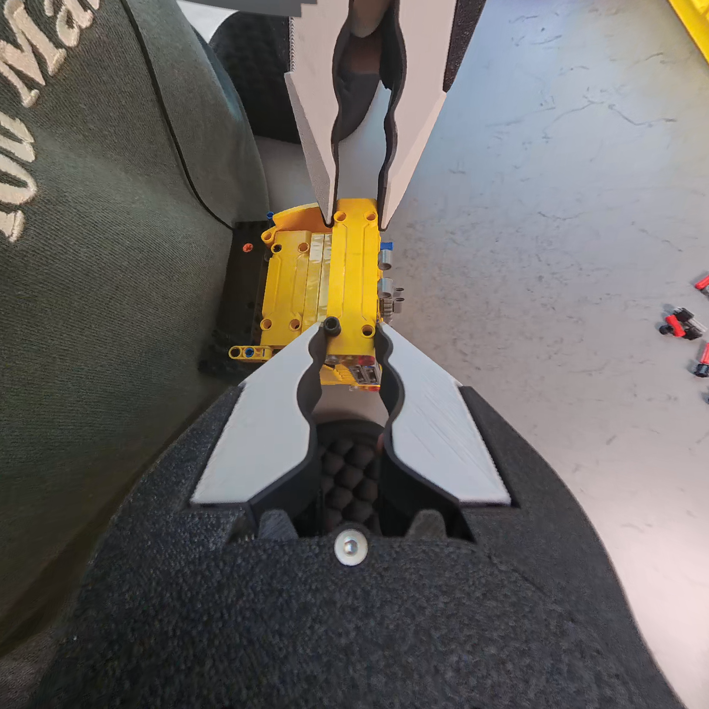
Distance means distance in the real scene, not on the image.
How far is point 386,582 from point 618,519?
0.245 meters

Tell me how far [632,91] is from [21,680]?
0.670m

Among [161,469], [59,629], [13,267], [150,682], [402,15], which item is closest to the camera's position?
[150,682]

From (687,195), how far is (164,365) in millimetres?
389

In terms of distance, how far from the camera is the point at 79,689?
38 mm

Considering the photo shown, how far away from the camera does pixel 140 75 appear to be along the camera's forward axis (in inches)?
5.44

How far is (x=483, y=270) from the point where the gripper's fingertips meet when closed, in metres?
0.149

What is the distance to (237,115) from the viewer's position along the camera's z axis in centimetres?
20.9

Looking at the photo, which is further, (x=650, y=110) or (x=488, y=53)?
(x=488, y=53)

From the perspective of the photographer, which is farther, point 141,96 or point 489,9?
point 489,9

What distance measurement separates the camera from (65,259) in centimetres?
11.1

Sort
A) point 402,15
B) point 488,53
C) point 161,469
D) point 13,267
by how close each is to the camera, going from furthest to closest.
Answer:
1. point 488,53
2. point 402,15
3. point 13,267
4. point 161,469

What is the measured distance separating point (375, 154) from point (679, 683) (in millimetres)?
436

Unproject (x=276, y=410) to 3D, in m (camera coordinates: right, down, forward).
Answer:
(-0.022, 0.016, 0.085)

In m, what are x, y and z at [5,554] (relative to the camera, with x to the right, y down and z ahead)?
(-0.125, 0.071, 0.106)

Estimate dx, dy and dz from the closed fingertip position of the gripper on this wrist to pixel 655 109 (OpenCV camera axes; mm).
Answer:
(251, -190, 96)

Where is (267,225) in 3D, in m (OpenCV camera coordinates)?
(-0.055, -0.082, 0.188)

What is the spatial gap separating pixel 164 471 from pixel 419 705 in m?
0.063

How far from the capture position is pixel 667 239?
0.752 ft

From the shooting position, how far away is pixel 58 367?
10.8cm

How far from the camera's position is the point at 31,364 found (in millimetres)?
101

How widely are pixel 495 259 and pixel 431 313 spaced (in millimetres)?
69

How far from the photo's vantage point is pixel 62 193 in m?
0.109

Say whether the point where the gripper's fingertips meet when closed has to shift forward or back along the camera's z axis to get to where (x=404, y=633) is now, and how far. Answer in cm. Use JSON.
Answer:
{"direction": "back", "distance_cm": 11.0}

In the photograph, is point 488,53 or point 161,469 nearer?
point 161,469

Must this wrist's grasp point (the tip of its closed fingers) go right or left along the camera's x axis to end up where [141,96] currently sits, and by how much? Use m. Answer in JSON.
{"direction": "left", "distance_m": 0.100}

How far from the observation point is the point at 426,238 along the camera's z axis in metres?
0.254
